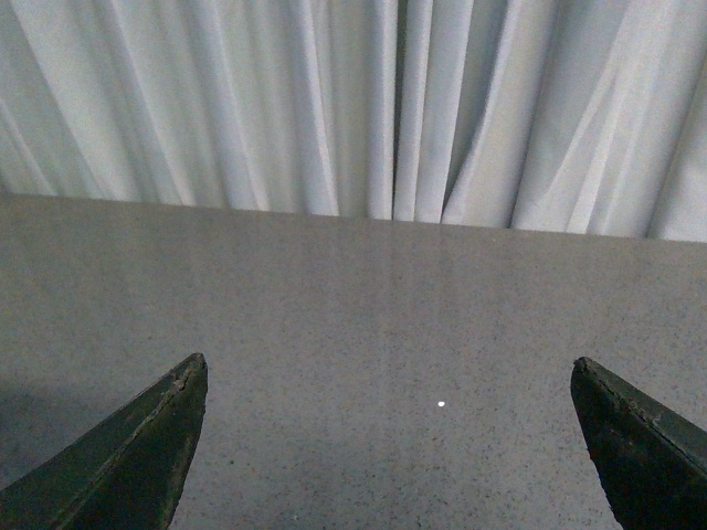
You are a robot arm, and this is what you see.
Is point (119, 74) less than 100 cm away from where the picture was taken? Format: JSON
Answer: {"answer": true}
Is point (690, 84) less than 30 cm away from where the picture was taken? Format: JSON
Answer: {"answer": false}
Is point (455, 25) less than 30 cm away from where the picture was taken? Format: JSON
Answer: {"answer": false}
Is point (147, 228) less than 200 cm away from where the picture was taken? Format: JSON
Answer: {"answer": true}
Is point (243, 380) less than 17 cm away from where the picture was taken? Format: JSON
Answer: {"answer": false}
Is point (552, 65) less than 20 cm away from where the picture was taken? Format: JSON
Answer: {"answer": false}
